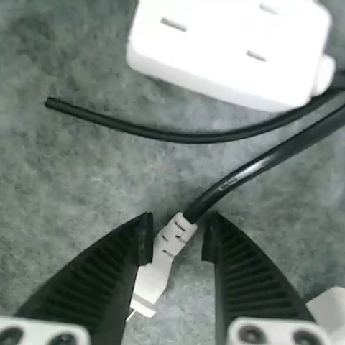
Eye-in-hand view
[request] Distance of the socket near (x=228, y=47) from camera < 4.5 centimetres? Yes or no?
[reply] No
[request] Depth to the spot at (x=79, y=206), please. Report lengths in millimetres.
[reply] 128
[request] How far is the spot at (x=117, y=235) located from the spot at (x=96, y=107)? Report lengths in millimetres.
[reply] 47
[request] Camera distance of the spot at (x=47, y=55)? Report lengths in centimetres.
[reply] 11.3
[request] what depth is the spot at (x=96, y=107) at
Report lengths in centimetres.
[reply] 11.8
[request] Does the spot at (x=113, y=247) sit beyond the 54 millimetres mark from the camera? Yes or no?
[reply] Yes
